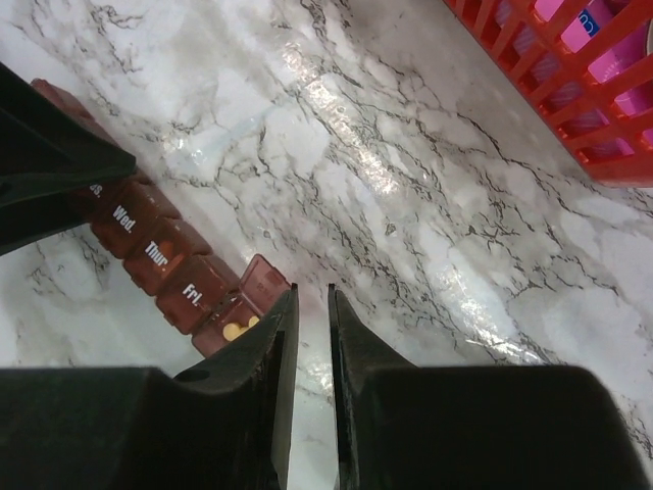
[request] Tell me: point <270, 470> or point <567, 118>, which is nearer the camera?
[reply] point <270, 470>
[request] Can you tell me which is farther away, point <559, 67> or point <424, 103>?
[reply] point <424, 103>
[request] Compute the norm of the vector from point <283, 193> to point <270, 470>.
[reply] 16.8 cm
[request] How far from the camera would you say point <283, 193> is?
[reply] 23.0 cm
